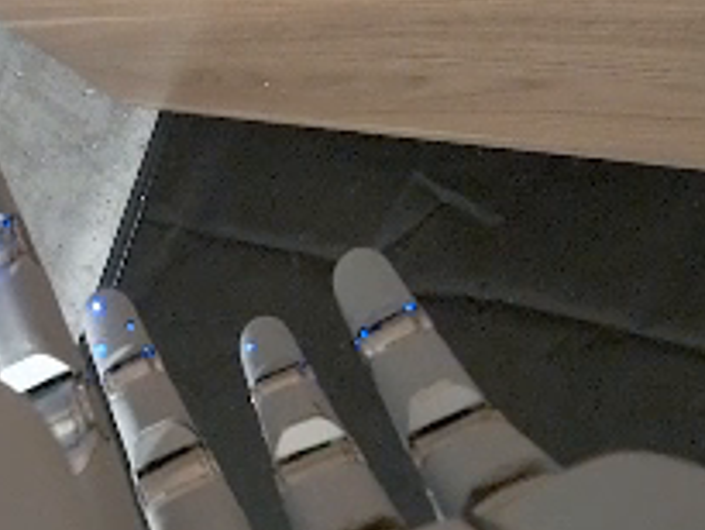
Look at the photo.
Question: What depth would a depth sensor at the camera report for the spot at (x=390, y=256)?
[1] 27 inches [2] 14 inches
Answer: 1

Question: For this image, is the spot at (x=579, y=32) less than 7.3 inches away from the camera?
[1] Yes [2] No
Answer: 2

Question: Say the depth of the spot at (x=204, y=94).
[1] 16 inches [2] 9 inches [3] 56 inches [4] 30 inches
Answer: 4

Question: What's the z-distance of the spot at (x=613, y=60) from the camera?
[1] 18 inches [2] 38 inches [3] 4 inches [4] 8 inches
Answer: 1

Question: Distance, the spot at (x=476, y=259) to the spot at (x=579, y=32)?
[1] 4 inches [2] 9 inches
Answer: 2

Question: What's the camera depth reading for the spot at (x=696, y=91)?
[1] 31 inches [2] 10 inches [3] 56 inches [4] 18 inches
Answer: 4

